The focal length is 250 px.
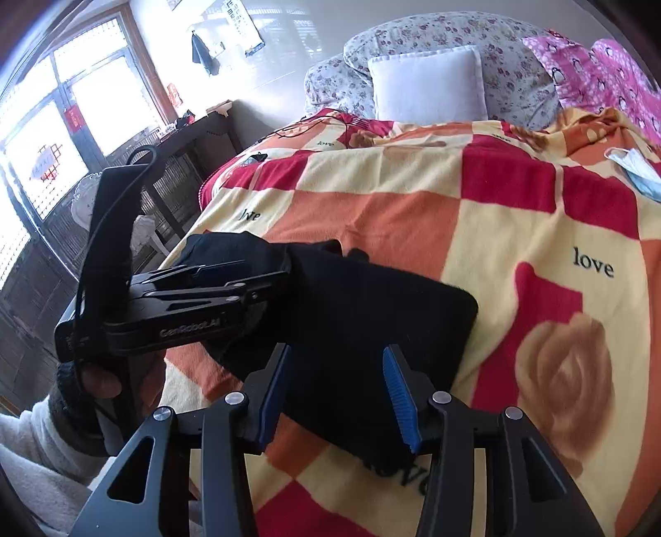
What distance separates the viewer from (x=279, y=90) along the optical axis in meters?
1.253

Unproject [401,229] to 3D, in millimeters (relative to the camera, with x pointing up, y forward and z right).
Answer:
(59, 265, 71)

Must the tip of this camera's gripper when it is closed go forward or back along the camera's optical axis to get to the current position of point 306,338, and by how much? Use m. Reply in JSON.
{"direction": "forward", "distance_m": 0.040}

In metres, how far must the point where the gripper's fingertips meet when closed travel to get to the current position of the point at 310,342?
0.042

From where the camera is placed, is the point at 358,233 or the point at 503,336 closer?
the point at 503,336

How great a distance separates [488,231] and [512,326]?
0.112 metres

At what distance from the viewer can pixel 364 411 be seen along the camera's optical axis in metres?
0.130

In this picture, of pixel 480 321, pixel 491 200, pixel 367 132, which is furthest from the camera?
pixel 367 132

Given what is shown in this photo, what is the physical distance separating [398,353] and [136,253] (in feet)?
6.172

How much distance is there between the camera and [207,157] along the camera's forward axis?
2.019m

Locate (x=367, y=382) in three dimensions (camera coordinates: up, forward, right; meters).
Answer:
(-0.057, 0.139, 0.018)

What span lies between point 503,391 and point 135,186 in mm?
249

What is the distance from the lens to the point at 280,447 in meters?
0.147

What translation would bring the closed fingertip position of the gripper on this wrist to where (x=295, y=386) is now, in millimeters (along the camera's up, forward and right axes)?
(-30, 25, -27)

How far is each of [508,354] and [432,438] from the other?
12.0cm

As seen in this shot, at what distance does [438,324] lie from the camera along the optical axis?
0.145 meters

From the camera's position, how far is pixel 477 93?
1.645ft

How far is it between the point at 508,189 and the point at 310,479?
0.327 meters

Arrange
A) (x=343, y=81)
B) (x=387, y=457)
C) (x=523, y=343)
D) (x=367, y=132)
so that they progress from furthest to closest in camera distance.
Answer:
1. (x=343, y=81)
2. (x=367, y=132)
3. (x=523, y=343)
4. (x=387, y=457)

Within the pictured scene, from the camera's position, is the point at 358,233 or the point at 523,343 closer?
the point at 523,343

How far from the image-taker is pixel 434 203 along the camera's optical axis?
264 millimetres

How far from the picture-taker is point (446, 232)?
0.792 feet

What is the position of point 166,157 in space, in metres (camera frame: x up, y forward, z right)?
(0.838, 1.257, -1.127)

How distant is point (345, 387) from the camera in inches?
5.57

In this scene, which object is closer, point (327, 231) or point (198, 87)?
point (327, 231)

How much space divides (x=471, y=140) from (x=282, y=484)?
0.534m

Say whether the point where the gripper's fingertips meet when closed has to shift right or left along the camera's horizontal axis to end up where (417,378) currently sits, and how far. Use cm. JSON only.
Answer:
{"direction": "right", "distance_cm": 3.0}
